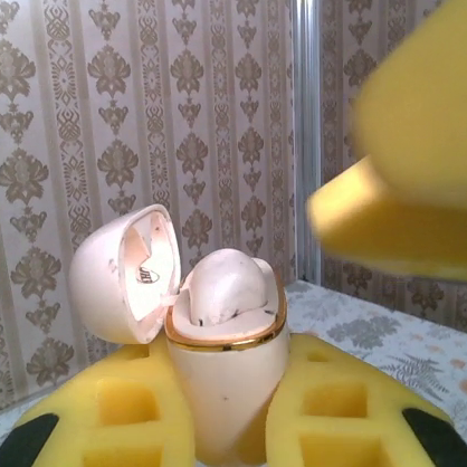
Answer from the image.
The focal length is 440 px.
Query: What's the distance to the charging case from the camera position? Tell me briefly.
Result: Depth: 2.7 inches.
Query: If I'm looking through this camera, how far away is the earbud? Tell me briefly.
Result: 2.9 inches, roughly.
